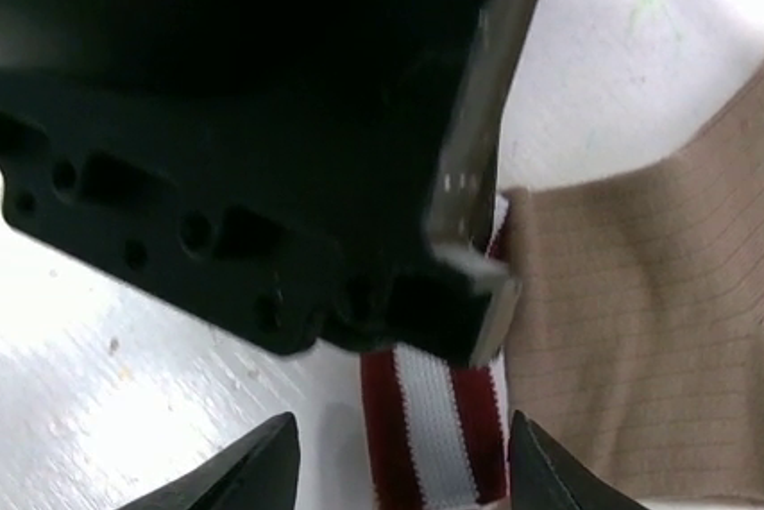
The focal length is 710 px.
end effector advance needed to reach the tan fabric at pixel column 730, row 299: 0.040 metres
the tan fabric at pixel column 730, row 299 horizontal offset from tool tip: Right: 0.080 metres
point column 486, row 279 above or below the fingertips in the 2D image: Above
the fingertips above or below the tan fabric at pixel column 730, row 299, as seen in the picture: Below
